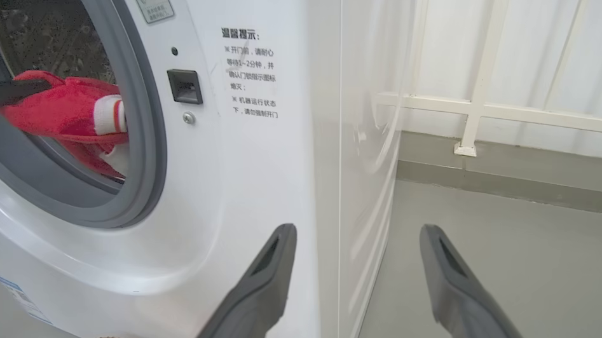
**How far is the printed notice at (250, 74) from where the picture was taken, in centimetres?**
16.7 cm

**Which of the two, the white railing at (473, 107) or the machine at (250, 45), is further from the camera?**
The white railing

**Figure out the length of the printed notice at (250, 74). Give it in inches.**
1.8 in

